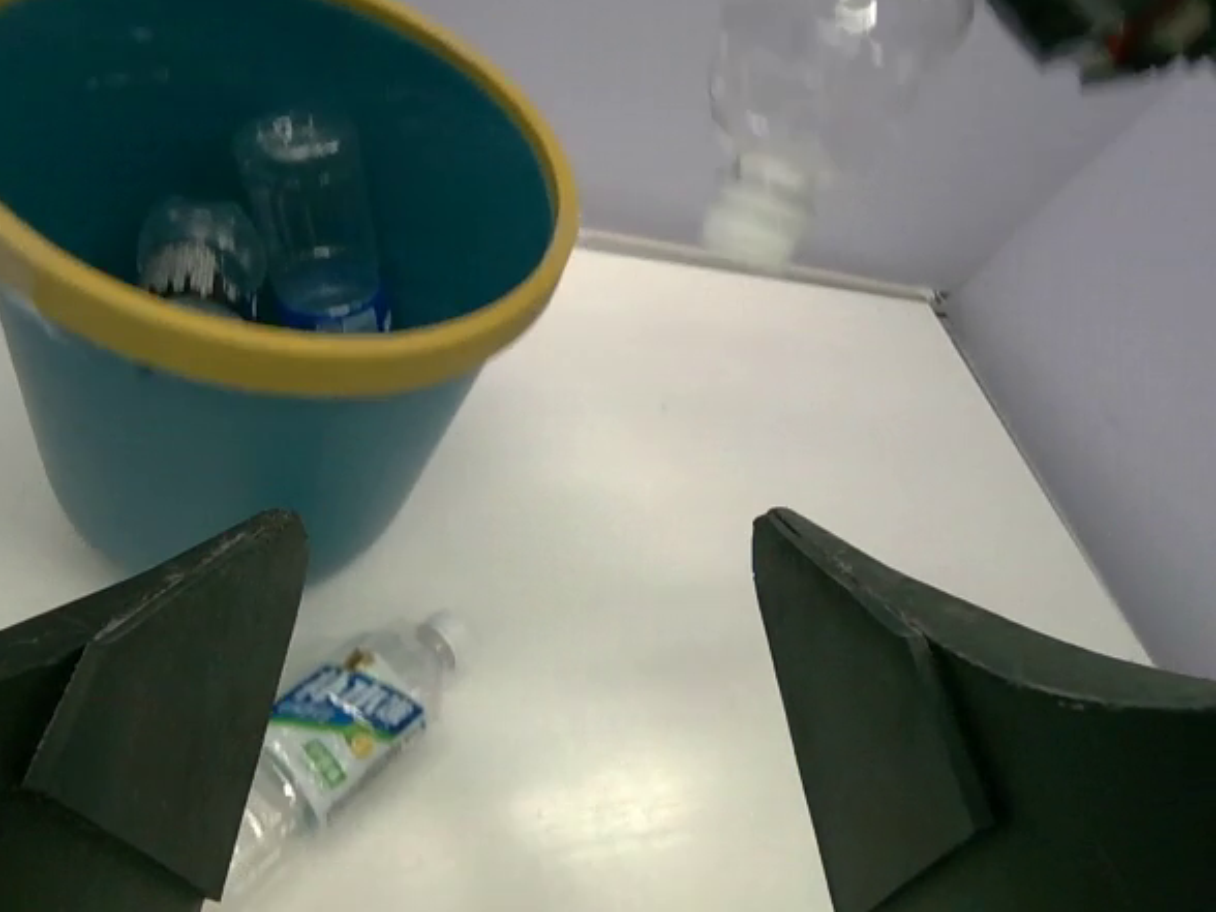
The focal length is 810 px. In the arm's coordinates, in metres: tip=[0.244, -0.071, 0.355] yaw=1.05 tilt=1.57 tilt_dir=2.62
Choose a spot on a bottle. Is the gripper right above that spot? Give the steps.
Bottle: at (298, 158)
Where the gripper would land: (296, 868)
Error right in the image ≈ -0.080 m
Error up in the image ≈ 0.284 m
Image right, in the arm's axes = (cos(yaw), sin(yaw)) = (cos(1.05), sin(1.05)) = (0.498, 0.867)
Image up, in the arm's axes = (-sin(yaw), cos(yaw)) = (-0.867, 0.498)
Move = error right · image right + error up · image up = -0.080 · (0.498, 0.867) + 0.284 · (-0.867, 0.498) = (-0.286, 0.072) m
Target = tip + move = (0.244, -0.071) + (-0.286, 0.072) = (-0.042, 0.001) m
Distance to move = √((-0.286)² + 0.072²) = 0.295 m
Lined up (within 0.02 m)? 0.295 ≥ 0.02, so no
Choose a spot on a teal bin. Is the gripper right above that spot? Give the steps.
Teal bin: at (83, 83)
Where the gripper would land: (296, 868)
Error right in the image ≈ -0.174 m
Error up in the image ≈ 0.268 m
Image right, in the arm's axes = (cos(yaw), sin(yaw)) = (cos(1.05), sin(1.05)) = (0.498, 0.867)
Image up, in the arm's axes = (-sin(yaw), cos(yaw)) = (-0.867, 0.498)
Move = error right · image right + error up · image up = -0.174 · (0.498, 0.867) + 0.268 · (-0.867, 0.498) = (-0.319, -0.017) m
Target = tip + move = (0.244, -0.071) + (-0.319, -0.017) = (-0.075, -0.088) m
Distance to move = √((-0.319)² + (-0.017)²) = 0.319 m
Lined up (within 0.02 m)? 0.319 ≥ 0.02, so no
